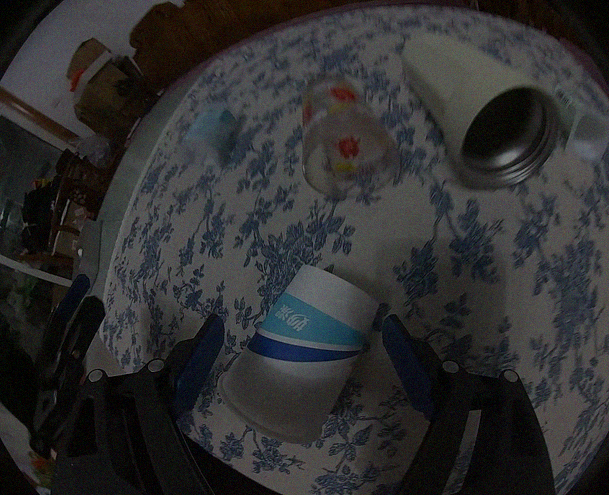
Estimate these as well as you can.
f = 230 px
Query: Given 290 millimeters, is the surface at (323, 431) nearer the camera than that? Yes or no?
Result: Yes.
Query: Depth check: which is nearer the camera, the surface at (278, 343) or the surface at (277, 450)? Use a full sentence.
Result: Of the surface at (277, 450) and the surface at (278, 343), the one nearer the lens is the surface at (278, 343).
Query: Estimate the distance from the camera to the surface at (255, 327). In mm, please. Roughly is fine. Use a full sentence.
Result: The estimated depth of the surface at (255, 327) from the camera is 181 millimeters.
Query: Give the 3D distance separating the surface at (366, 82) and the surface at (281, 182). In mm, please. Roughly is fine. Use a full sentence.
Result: The straight-line distance between the surface at (366, 82) and the surface at (281, 182) is 160 millimeters.
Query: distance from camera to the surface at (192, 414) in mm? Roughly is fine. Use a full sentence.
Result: The z-distance from the camera to the surface at (192, 414) is 183 millimeters.
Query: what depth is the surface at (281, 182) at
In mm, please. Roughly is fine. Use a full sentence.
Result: The surface at (281, 182) lies at roughly 211 millimeters from the camera.
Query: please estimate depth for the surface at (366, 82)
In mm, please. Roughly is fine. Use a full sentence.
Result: The depth at the surface at (366, 82) is 207 millimeters.
